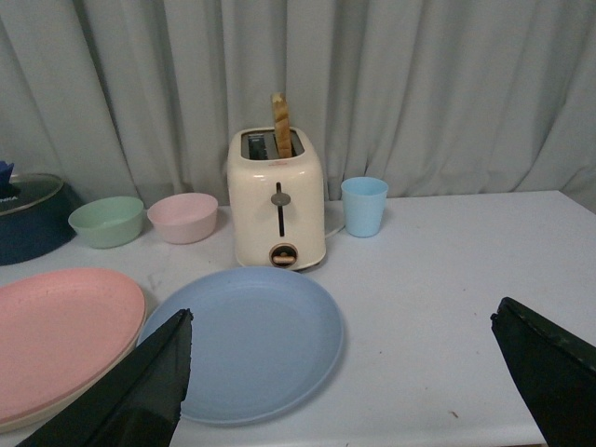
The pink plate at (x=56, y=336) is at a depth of 17.4 inches.
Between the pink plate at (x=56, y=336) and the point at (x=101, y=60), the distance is 16.4 inches.
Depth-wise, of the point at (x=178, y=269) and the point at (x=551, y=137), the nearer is the point at (x=178, y=269).
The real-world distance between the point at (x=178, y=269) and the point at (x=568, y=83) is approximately 28.6 inches.
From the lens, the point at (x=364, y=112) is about 25.1 inches away.
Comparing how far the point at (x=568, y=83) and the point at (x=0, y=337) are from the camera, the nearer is the point at (x=0, y=337).
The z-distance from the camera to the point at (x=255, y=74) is 23.8 inches.
